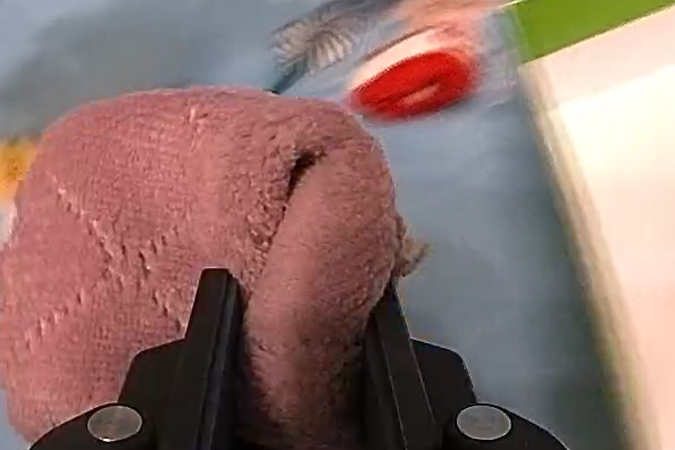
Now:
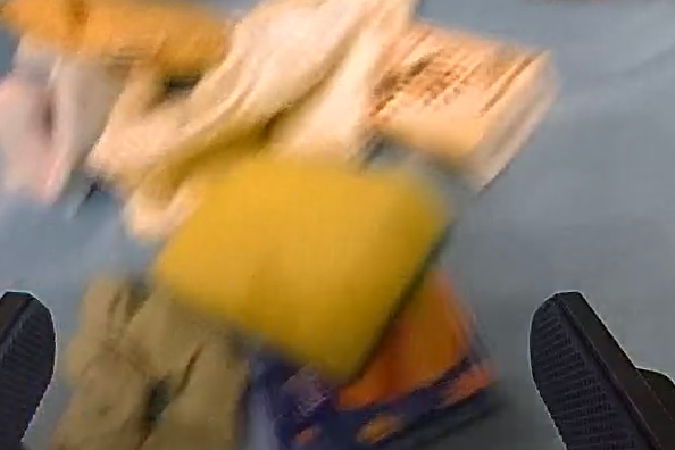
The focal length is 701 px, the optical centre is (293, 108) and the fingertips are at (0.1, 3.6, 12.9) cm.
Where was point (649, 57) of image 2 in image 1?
[456, 167]
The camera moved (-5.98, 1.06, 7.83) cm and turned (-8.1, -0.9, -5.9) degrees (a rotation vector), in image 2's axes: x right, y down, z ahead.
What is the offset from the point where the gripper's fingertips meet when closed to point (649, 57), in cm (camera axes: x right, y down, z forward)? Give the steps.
Match in image 1: (456, 167)
Lens distortion: too large to triangulate
Depth ≈ 25.3 cm
Right of the camera ≈ 14.2 cm
Down from the camera ≈ -2.0 cm
From the fingertips = (right, down, depth) − fingertips = (14.2, -2.0, 25.3) − (0.1, 3.6, 12.9) = (14.1, -5.6, 12.4) cm
Between the fingers? no
